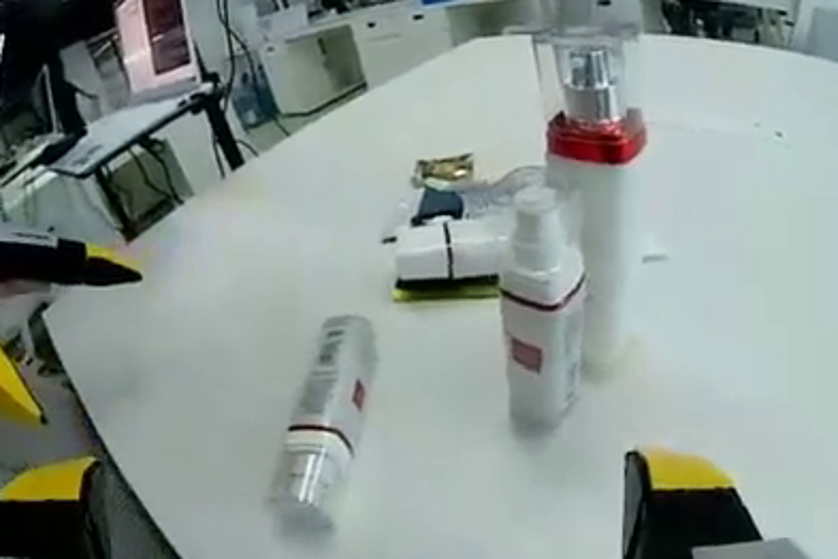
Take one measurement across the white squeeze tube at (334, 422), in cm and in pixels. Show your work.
True span ≈ 3.5 cm
Edge pixels: (294, 409), (361, 431)
Apparent span = √((361 − 294)² + (431 − 409)²) = 71 px
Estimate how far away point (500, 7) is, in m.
2.491
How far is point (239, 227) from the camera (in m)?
0.496
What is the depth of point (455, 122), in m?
0.575
